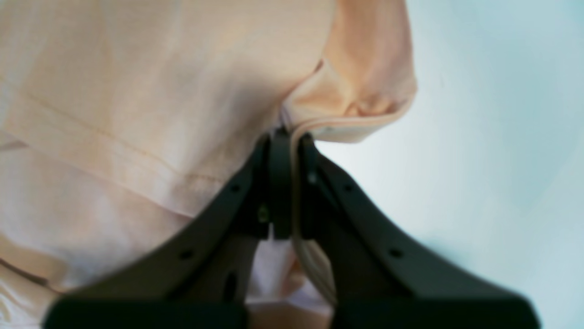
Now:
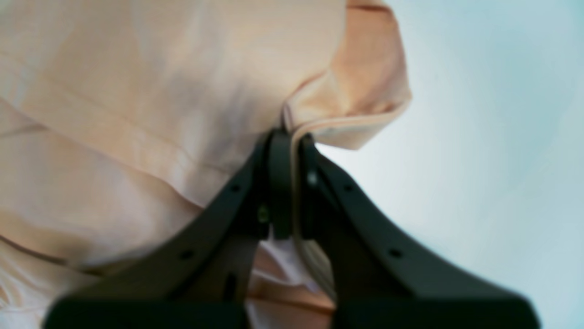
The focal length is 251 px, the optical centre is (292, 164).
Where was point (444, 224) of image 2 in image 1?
[453, 240]
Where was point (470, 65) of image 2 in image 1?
[482, 64]
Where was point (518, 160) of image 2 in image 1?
[538, 168]
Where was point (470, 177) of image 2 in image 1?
[482, 189]
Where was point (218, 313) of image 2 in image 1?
on the gripper
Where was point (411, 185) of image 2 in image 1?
[416, 198]
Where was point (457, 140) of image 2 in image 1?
[468, 148]
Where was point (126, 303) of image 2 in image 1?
on the gripper
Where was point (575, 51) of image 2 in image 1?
out of view
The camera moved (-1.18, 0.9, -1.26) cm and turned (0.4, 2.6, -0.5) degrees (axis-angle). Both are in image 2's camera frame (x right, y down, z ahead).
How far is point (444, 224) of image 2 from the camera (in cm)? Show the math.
In image 1: (453, 240)
Lens distortion: small
Without the rotation = (453, 240) rotated by (-0.4, -2.6, 0.5) degrees = (437, 241)
Disparity in y = 241 - 224 = 17 px
Pixels from centre = 241 - 164 = 77 px
Depth = (focal length · move down - pixels from centre · move ahead) / disparity = (251 · 0.9 - 77 · (-1.26)) / 17 = (225.9 - (-97.02)) / 17 = 322.92 / 17 = 19.0 cm
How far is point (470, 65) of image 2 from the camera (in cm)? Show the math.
In image 1: (482, 64)
Lens distortion: small
Without the rotation = (482, 64) rotated by (-0.4, -2.6, 0.5) degrees = (465, 71)
Disparity in y = 71 - 65 = 6 px, too small to triangulate
Estimated depth ≈ 17.4 cm
